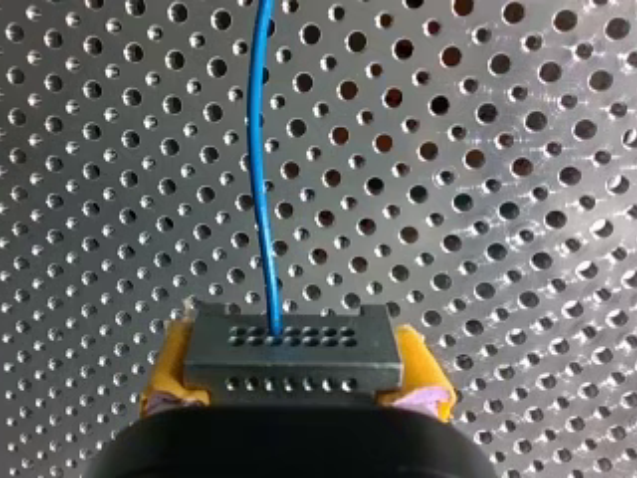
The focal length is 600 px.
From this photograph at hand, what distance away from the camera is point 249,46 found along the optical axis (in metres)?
0.265

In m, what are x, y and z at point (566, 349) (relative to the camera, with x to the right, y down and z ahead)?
(0.118, 0.053, 0.293)

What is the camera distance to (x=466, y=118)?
0.264 meters

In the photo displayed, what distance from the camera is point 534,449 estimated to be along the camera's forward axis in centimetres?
31.3

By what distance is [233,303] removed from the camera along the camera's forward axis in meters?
0.311

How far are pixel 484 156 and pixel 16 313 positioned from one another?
0.870 feet

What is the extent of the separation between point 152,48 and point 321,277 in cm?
13.4

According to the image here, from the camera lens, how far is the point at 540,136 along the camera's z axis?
0.263 meters

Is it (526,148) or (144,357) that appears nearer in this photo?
(526,148)

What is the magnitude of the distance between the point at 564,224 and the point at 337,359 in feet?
0.647

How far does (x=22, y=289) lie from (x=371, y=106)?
216 mm

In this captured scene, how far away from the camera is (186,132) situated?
0.285 metres

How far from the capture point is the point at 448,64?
0.862 ft

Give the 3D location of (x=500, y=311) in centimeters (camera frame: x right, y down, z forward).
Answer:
(8.8, 3.5, 29.5)

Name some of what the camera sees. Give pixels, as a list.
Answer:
- blue cable (255, 130)

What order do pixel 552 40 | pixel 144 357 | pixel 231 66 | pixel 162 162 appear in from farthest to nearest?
pixel 144 357, pixel 162 162, pixel 231 66, pixel 552 40

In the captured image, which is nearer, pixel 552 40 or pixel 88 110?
pixel 552 40

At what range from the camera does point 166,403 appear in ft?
0.357
